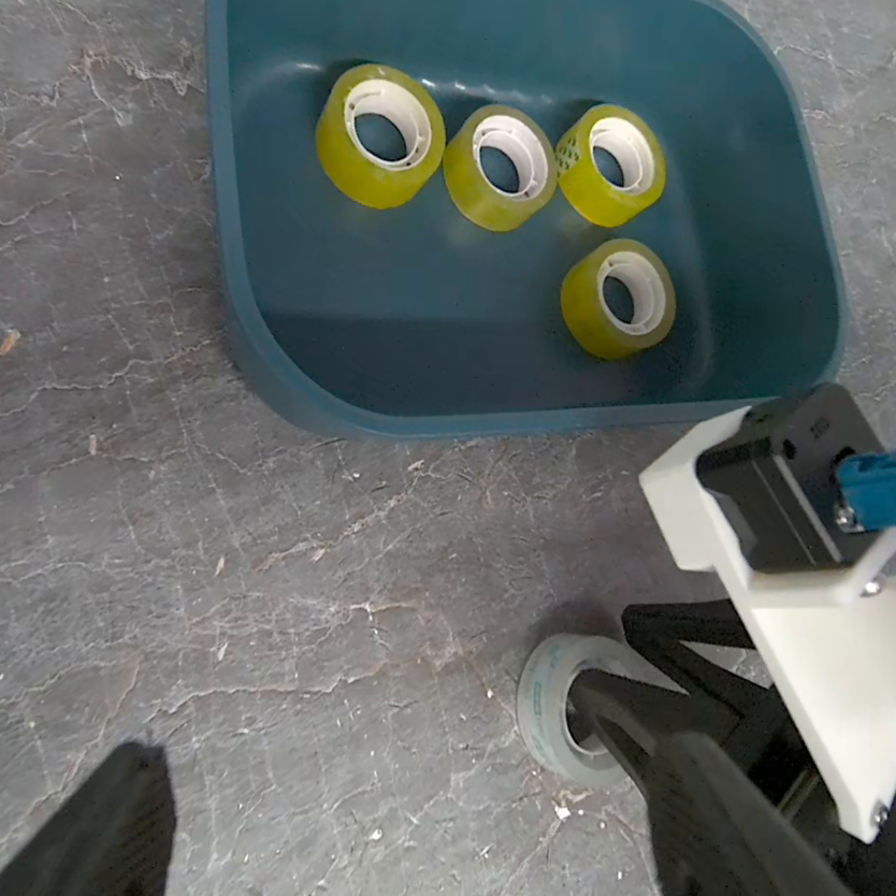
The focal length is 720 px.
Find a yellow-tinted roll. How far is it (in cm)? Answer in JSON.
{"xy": [608, 202], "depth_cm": 32.0}
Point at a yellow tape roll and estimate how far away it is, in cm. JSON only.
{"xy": [493, 126], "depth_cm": 30.4}
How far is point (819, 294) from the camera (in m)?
0.299
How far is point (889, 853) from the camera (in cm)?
17.1
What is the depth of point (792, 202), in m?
0.313
